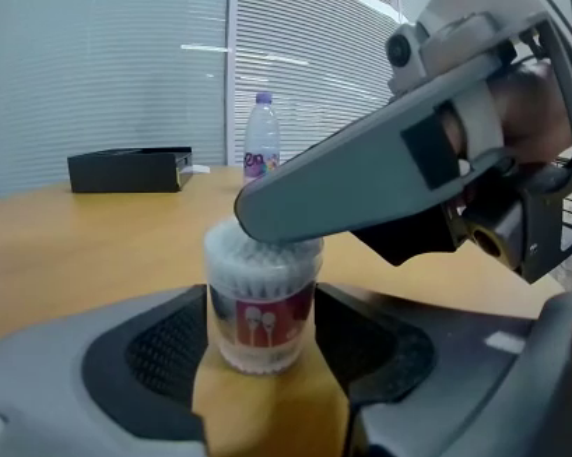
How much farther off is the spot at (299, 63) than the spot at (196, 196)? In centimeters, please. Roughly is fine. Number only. 37
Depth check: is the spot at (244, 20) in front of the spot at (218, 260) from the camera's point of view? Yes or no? no
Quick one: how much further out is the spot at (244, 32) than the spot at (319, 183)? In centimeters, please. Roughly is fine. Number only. 51
